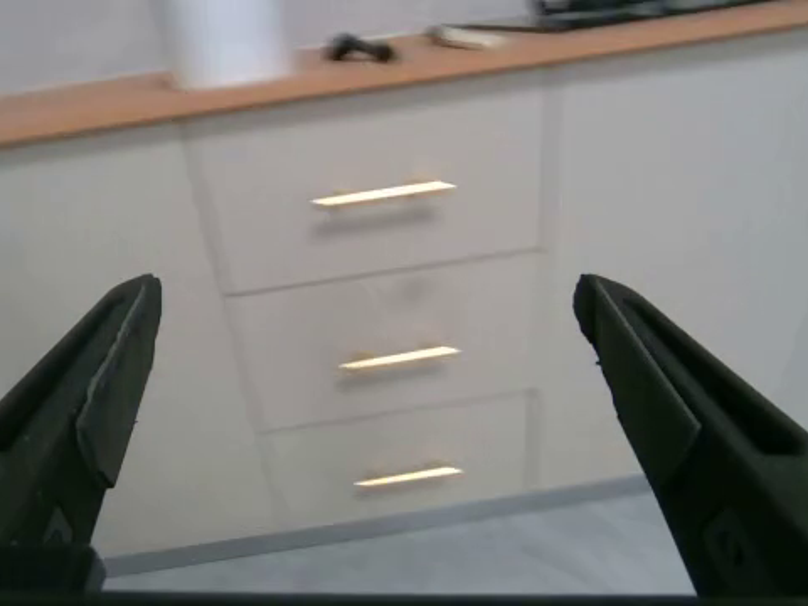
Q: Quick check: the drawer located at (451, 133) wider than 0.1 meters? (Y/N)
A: Y
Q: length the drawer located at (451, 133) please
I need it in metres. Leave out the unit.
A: 0.377
